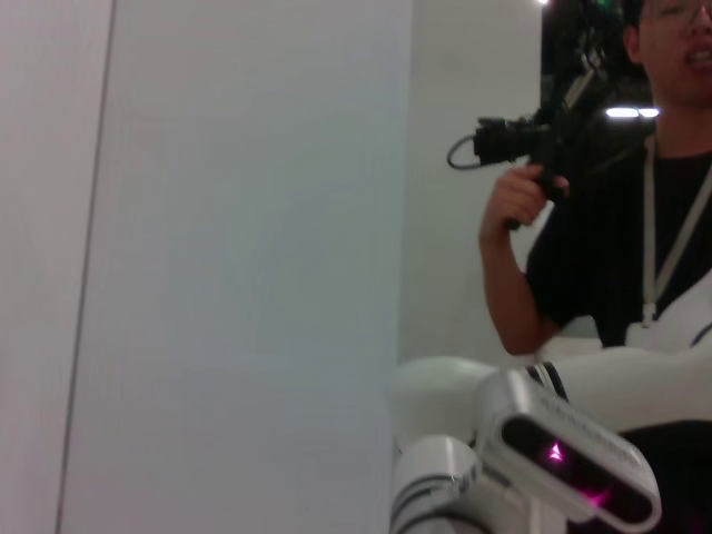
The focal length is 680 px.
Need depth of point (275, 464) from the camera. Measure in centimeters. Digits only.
77.6
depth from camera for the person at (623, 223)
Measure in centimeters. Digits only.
86.8
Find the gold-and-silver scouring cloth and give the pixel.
gold-and-silver scouring cloth not found
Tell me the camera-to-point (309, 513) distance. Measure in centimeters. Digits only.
77.3
